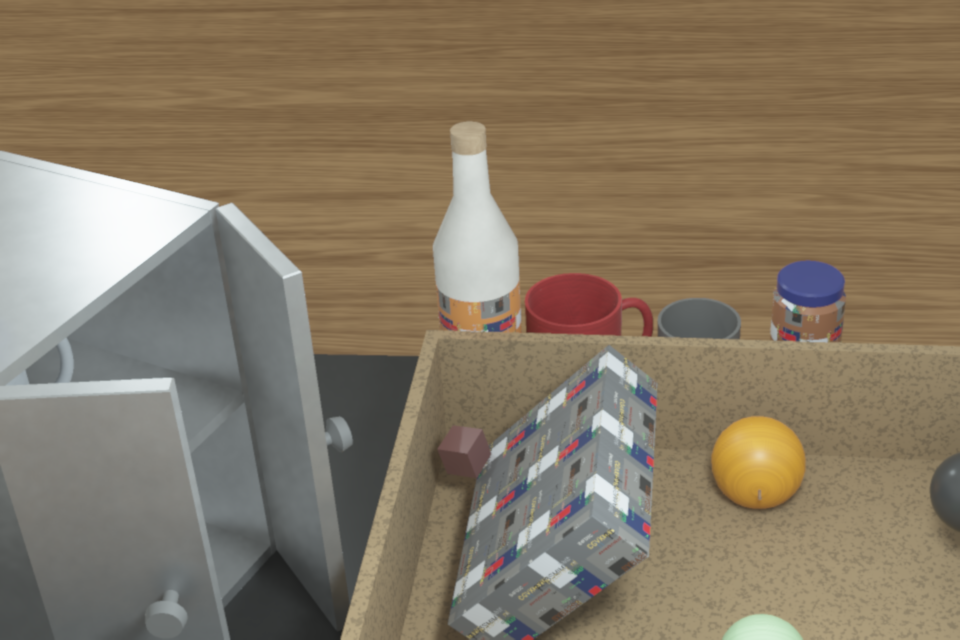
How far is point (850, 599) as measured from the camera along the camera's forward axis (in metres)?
1.175

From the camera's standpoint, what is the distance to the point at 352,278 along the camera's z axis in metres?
3.002

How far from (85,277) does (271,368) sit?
0.157 metres

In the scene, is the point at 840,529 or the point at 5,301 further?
the point at 840,529

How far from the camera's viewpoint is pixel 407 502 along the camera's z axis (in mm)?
1178

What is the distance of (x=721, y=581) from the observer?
47.21 inches

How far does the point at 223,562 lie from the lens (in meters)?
1.238

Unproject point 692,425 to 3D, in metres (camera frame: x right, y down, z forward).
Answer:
(0.193, 0.096, 1.322)

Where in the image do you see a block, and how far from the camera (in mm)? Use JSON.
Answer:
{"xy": [464, 451], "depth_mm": 1238}

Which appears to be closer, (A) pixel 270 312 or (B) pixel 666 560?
(A) pixel 270 312

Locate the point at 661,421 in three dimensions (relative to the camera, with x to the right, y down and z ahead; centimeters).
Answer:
(16.5, 9.2, 132.4)

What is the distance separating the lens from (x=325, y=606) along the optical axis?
118.1 cm

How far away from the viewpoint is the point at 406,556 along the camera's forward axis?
1181mm

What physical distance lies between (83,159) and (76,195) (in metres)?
2.514

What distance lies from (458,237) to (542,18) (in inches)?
114.07

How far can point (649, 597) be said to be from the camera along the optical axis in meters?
1.188

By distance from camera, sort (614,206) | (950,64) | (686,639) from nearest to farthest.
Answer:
1. (686,639)
2. (614,206)
3. (950,64)

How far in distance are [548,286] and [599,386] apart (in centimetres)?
24.4
